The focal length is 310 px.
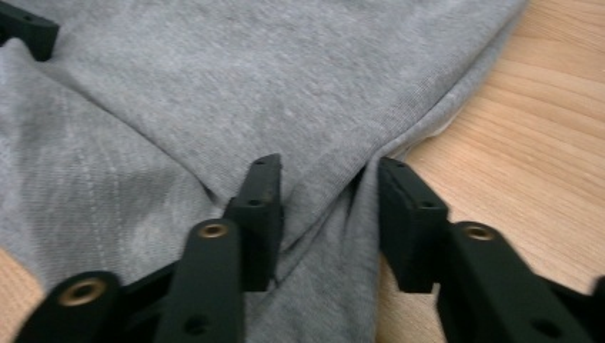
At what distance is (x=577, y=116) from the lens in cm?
12.9

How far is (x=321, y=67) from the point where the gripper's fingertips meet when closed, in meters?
0.052

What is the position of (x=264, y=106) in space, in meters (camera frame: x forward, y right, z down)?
(0.116, -0.014, -0.024)

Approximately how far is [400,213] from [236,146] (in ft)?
0.190

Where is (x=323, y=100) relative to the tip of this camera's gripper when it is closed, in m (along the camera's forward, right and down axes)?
(0.004, -0.001, -0.033)

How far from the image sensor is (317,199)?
0.302 feet

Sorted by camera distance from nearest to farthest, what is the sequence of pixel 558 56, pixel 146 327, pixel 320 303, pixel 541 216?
pixel 146 327
pixel 320 303
pixel 541 216
pixel 558 56

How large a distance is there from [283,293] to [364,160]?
0.046m

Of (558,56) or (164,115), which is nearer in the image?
(164,115)

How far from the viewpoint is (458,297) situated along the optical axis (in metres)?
0.062

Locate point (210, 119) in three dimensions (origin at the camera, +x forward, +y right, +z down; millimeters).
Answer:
(115, -34, -19)

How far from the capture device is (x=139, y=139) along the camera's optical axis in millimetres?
108

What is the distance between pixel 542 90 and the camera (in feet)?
0.448

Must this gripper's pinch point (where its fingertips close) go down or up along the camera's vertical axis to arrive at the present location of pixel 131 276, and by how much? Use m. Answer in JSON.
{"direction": "down", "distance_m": 0.023}

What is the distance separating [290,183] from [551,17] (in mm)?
171

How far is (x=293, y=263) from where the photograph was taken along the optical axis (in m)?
0.085

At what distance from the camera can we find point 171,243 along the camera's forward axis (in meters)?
0.090

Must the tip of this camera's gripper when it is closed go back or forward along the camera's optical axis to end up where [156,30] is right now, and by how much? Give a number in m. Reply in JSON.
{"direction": "forward", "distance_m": 0.046}

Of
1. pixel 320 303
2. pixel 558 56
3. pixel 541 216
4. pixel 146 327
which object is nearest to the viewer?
pixel 146 327

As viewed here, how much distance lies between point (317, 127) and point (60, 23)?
0.164m

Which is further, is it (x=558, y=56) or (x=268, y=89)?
(x=558, y=56)

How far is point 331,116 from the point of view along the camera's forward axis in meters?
0.111

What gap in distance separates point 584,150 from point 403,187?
97 millimetres

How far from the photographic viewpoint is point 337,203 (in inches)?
3.75

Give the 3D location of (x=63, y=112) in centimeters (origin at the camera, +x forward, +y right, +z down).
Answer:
(11.1, -8.6, -2.1)

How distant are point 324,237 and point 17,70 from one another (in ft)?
0.434

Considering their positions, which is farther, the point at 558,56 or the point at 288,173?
the point at 558,56
